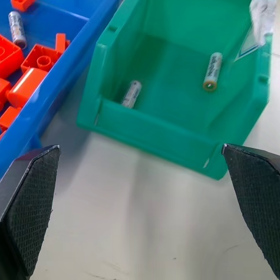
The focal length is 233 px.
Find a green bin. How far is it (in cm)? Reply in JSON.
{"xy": [152, 130], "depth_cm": 19.3}
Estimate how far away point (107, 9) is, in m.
0.207
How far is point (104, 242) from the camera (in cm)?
16.8
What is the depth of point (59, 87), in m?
0.163
